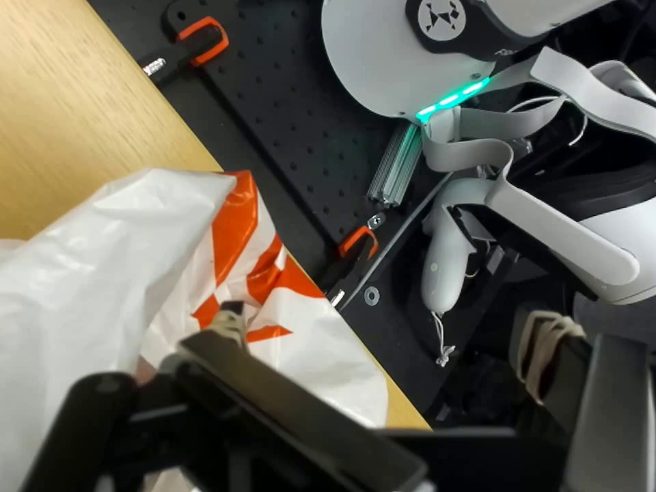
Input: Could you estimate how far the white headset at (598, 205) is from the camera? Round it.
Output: Roughly 0.38 metres
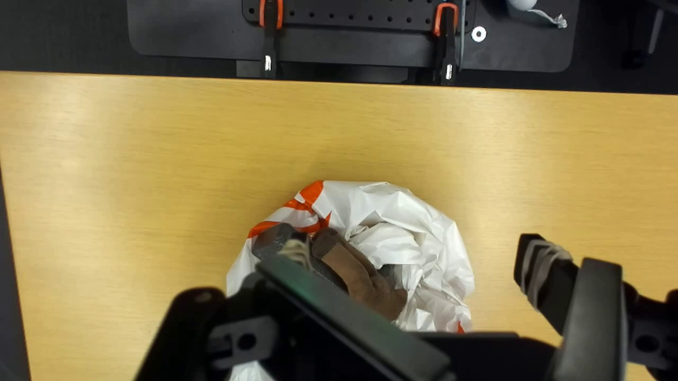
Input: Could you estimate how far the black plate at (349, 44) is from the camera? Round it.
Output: Roughly 0.51 metres
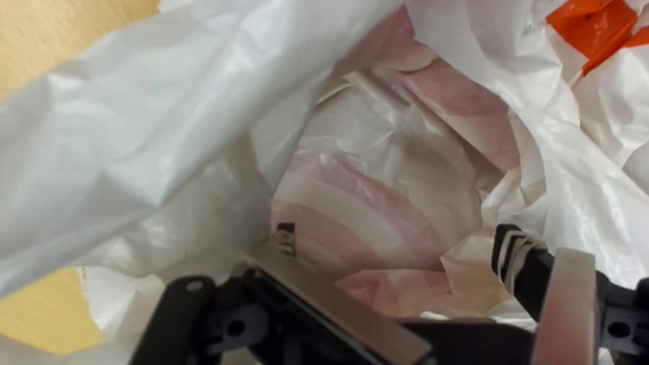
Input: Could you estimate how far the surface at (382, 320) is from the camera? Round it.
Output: Roughly 0.08 metres
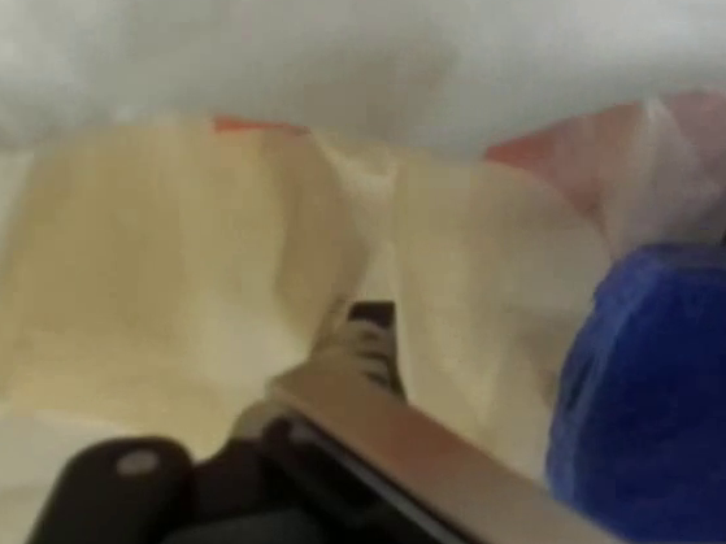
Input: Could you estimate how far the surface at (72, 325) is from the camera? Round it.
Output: Roughly 0.26 metres
